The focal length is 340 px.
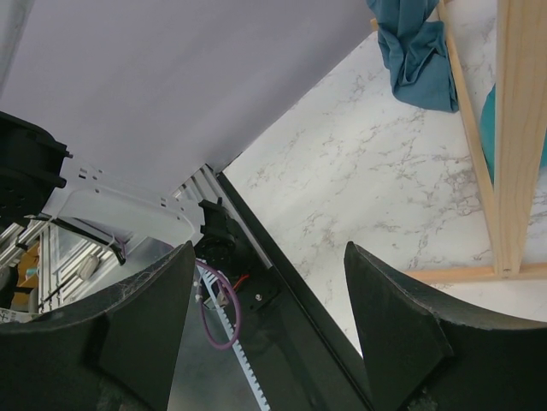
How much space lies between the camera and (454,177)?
495 millimetres

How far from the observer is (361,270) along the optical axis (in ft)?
0.40

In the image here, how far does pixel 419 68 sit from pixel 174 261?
0.63 meters

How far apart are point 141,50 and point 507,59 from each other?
2.038 feet

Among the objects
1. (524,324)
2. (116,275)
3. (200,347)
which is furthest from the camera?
(116,275)

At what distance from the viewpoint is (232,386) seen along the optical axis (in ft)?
1.67

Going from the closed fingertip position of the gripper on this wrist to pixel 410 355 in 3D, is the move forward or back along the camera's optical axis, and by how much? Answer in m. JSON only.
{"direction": "back", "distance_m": 0.069}

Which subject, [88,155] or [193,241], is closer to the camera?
[193,241]

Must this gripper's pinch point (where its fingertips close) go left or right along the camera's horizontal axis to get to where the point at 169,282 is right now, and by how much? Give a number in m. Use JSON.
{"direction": "left", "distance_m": 0.034}

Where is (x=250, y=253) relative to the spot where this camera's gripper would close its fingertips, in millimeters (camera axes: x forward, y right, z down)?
(435, -35, 61)

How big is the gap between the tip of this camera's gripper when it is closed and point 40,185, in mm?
314

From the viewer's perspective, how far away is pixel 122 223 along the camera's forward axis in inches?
16.41

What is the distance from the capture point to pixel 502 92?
175 millimetres

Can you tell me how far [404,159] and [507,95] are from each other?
38.9cm

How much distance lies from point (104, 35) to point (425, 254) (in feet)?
2.08

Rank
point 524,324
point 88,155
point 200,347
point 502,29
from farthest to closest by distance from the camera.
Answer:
point 88,155 → point 200,347 → point 502,29 → point 524,324

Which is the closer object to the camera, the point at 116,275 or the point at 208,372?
the point at 208,372

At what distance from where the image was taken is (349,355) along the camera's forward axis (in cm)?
45.0

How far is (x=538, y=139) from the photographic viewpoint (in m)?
0.20

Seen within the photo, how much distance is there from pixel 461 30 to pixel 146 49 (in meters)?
0.60

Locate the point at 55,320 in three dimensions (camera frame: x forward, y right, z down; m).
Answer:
(0.070, -0.046, 0.024)

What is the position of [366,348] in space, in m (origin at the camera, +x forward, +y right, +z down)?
(0.117, 0.033, 0.050)

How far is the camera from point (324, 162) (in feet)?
2.10

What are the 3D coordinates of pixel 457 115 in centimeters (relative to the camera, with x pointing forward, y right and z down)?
(54.4, 30.5, -15.0)

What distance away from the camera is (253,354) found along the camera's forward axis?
0.51m

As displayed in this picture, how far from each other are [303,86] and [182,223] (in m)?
0.49
